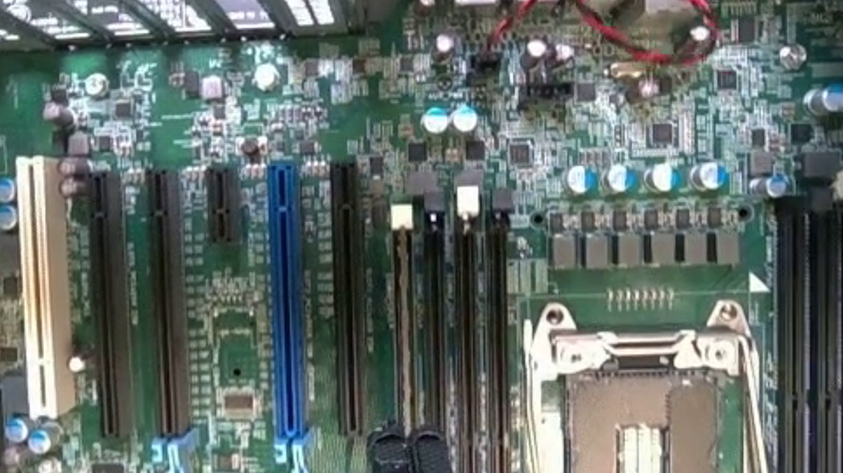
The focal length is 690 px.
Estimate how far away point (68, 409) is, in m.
0.233
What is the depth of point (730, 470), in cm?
22.7
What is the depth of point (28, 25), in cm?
21.2
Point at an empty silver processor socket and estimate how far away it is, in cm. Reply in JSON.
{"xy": [643, 433], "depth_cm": 22.8}
